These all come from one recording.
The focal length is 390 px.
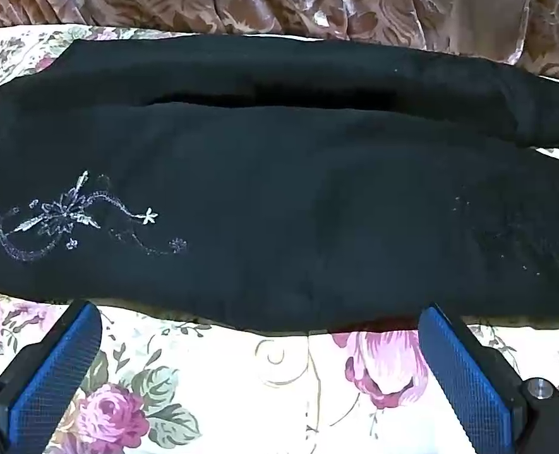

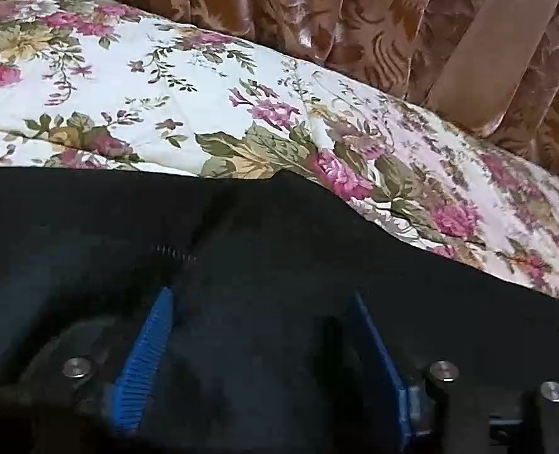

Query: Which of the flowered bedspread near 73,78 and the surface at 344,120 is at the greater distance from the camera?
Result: surface at 344,120
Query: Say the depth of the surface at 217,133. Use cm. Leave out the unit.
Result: 22.7
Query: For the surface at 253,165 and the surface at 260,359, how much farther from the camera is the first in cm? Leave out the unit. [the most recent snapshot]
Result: 10.4
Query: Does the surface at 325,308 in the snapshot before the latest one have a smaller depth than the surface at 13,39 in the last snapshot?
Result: yes
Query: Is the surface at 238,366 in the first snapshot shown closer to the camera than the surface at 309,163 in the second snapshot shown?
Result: yes
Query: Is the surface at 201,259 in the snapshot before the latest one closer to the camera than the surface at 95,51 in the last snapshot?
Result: yes
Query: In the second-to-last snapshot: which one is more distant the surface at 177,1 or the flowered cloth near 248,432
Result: surface at 177,1
